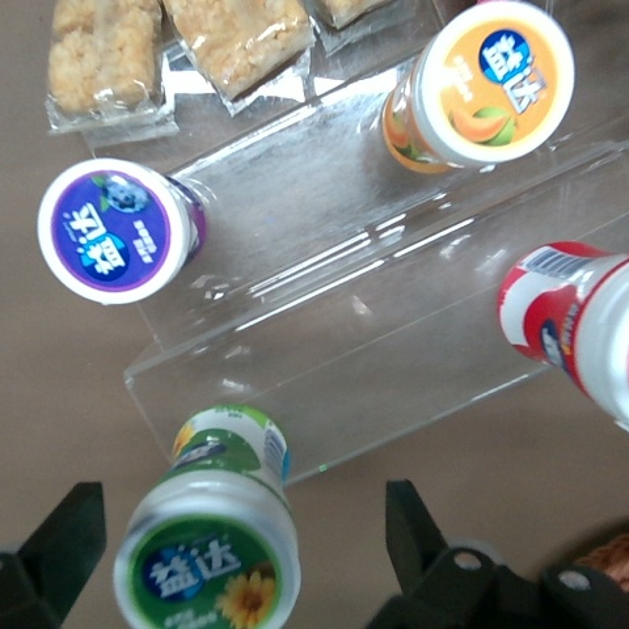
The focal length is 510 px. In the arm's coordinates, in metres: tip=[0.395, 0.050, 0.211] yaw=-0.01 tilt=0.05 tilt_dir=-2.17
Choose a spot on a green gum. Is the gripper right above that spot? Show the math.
Green gum: pixel (207, 551)
Where the gripper would land: (249, 488)
Offset right in the image ≈ -0.011 m
Offset up in the image ≈ -0.012 m
Image right, in the arm's axes = (cos(yaw), sin(yaw)) = (cos(-0.01), sin(-0.01)) = (1.000, -0.010)
Image up, in the arm's axes = (-sin(yaw), cos(yaw)) = (0.010, 1.000)
Move = offset right · image right + offset up · image up = -0.011 · (1.000, -0.010) + (-0.012) · (0.010, 1.000) = (-0.011, -0.012) m
New position = tip + move = (0.395, 0.050) + (-0.011, -0.012) = (0.384, 0.038) m
Length of the move = √((-0.011)² + (-0.012)²) = 0.016 m
Lined up (within 0.02 m)? 0.016 < 0.02, so yes
